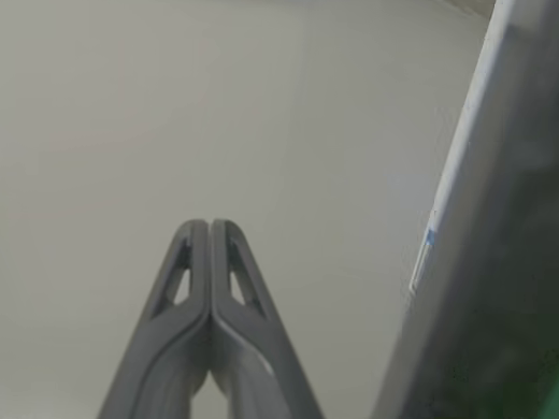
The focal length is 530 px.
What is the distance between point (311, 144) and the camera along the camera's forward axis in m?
1.09

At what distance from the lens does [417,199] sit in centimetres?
101.0

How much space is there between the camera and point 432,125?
1217mm

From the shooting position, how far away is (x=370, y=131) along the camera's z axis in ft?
3.82

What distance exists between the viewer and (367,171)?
106.4cm

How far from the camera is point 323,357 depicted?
70.7 cm

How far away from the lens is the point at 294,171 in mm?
1016

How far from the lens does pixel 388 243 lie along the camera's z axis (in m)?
0.91
